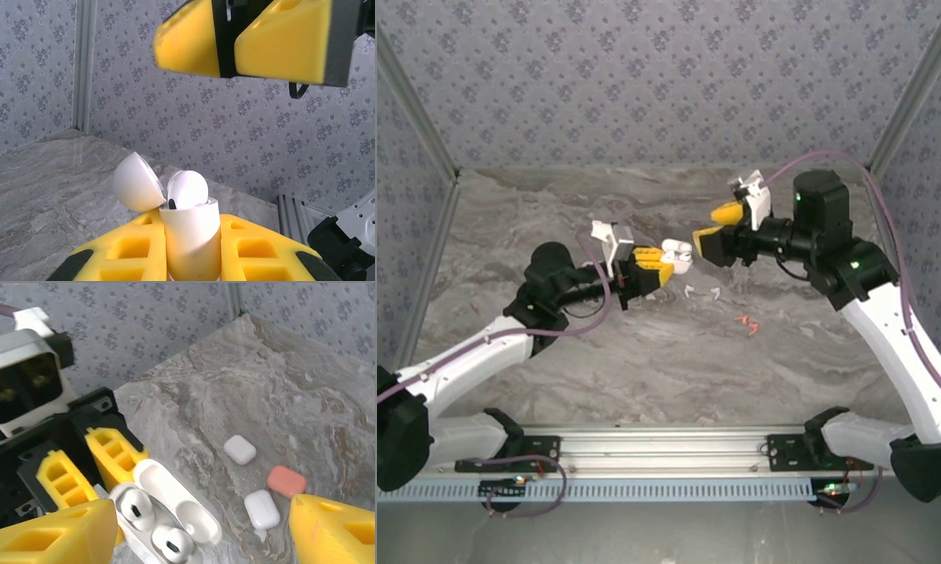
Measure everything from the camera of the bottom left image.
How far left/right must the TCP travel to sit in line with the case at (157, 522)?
left 24 mm
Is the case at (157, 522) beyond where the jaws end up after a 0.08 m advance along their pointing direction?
no
